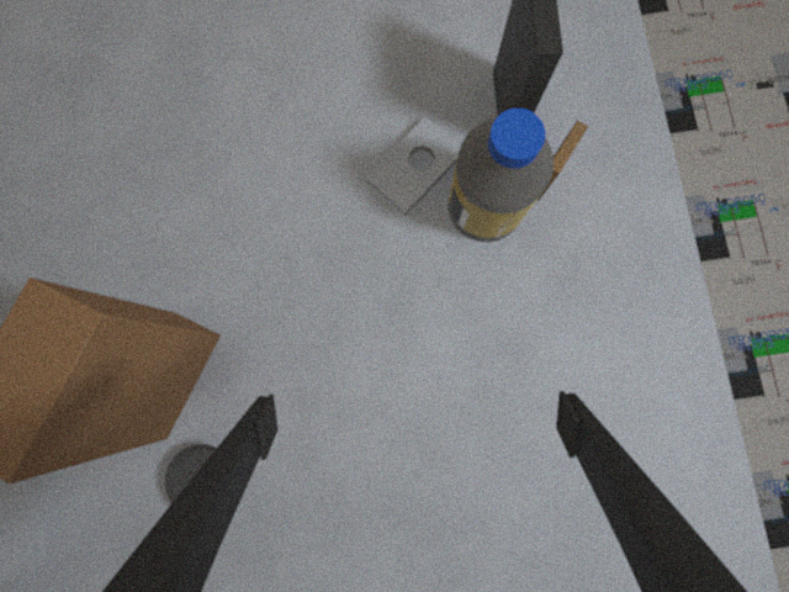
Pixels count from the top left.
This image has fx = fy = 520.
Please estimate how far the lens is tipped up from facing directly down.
8°.

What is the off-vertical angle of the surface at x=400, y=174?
90°.

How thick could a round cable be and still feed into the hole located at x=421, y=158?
2 centimeters.

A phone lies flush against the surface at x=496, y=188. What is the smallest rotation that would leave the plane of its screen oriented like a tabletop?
56°.

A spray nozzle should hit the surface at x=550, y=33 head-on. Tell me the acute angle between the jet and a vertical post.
0°.

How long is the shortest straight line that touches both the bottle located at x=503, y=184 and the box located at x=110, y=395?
20 centimeters.

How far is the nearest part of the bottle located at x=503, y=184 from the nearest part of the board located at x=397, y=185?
1 centimeter.

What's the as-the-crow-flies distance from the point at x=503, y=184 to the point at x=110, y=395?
26 centimeters.

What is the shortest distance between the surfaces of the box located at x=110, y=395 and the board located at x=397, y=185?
17 centimeters.

